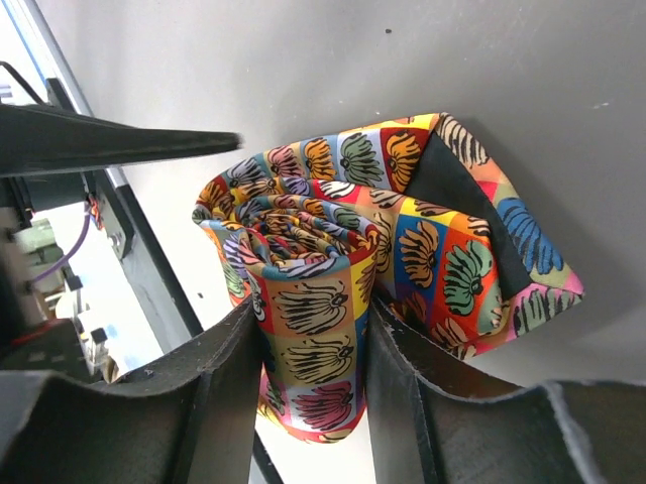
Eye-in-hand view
**Measure the dark flat blade at <102, 141> to the grey table at <304, 61>, straight line.**
76 mm

**Distance of the dark flat blade at <102, 141> from camera < 200 mm? Write 1 for yes and 0 for no.**
1

**Give me the depth of the point at <377, 396>.**
99 mm

**Give the depth of the grey table at <304, 61> relative to the camera.**
145 mm

